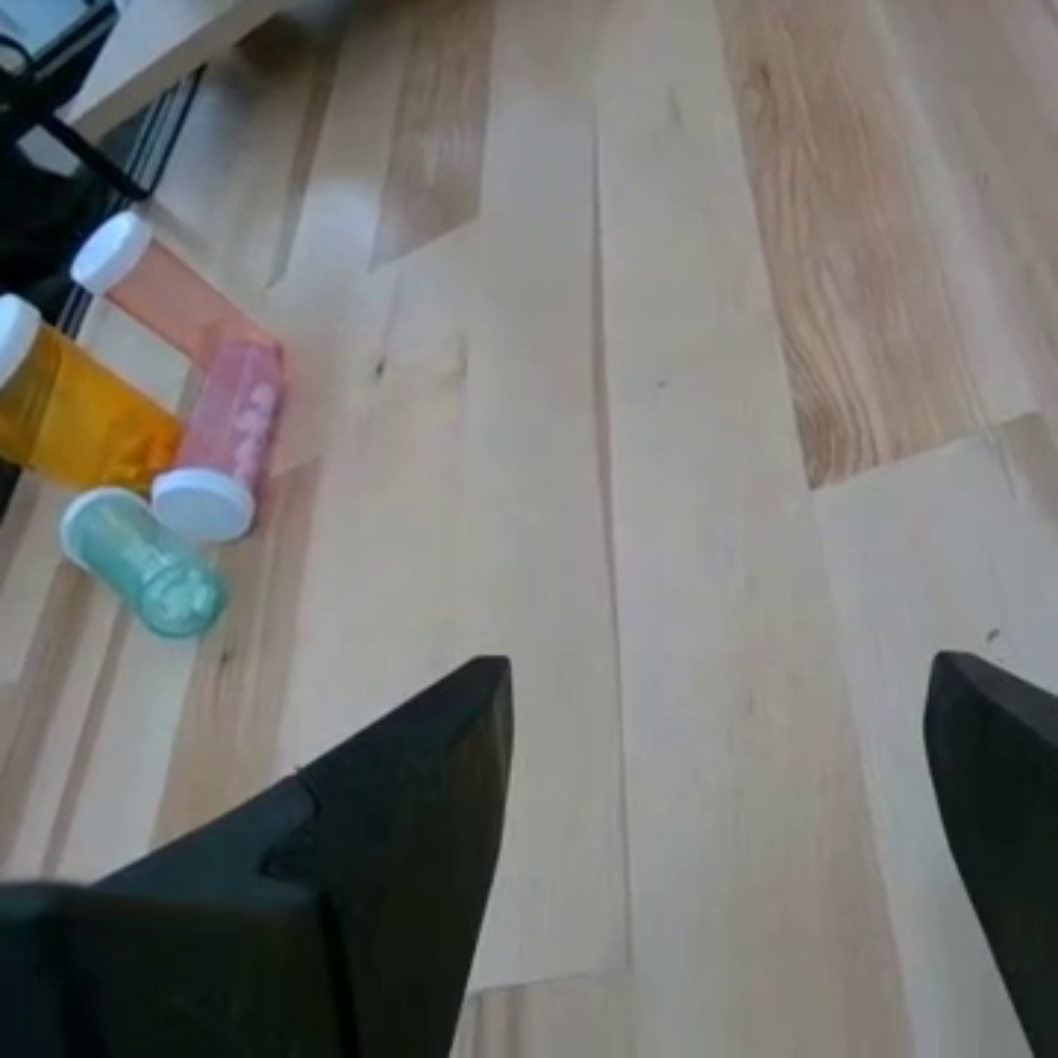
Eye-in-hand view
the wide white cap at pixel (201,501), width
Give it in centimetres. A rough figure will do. roughly 3 centimetres
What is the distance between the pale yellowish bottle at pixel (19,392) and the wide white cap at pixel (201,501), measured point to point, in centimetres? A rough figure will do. roughly 7 centimetres
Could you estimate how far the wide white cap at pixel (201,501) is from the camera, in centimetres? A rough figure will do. roughly 26 centimetres
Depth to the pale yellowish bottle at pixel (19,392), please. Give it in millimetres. roughly 272 millimetres
